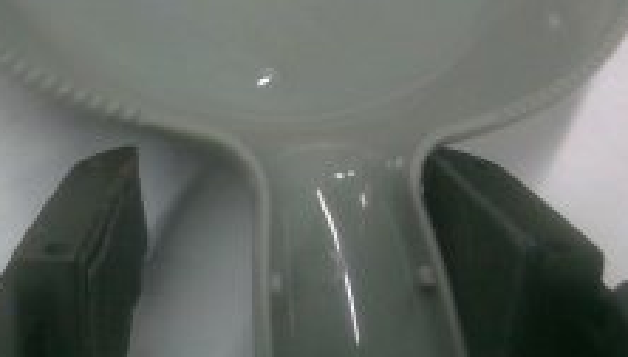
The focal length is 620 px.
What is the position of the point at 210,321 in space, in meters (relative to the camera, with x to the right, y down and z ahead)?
(-0.021, 0.028, 0.120)

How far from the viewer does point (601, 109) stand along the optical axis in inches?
6.33

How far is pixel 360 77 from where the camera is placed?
0.431 feet

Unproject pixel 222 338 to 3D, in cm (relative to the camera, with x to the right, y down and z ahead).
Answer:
(-1.8, 3.1, 11.9)

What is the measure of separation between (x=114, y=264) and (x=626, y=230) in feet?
0.388

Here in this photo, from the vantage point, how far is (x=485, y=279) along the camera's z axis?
0.081 metres

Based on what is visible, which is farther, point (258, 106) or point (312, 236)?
point (258, 106)

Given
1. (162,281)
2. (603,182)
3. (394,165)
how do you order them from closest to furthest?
(394,165) < (162,281) < (603,182)

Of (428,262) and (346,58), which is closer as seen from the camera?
(428,262)

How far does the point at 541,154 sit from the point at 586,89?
0.024 m

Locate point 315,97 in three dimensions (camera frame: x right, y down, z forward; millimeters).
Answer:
(0, -16, 125)

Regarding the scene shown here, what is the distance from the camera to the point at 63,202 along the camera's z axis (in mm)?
76

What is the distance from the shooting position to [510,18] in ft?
0.498

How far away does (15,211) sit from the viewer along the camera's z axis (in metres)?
0.118

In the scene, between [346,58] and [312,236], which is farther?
[346,58]

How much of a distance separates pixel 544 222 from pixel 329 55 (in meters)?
0.069

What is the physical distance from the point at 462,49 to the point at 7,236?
106 millimetres

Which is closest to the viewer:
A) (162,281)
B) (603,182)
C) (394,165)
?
(394,165)

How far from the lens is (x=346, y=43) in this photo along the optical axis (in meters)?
0.137

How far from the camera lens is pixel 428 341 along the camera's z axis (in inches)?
3.35

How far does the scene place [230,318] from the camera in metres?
0.121

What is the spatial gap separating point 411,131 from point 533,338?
4.3 cm
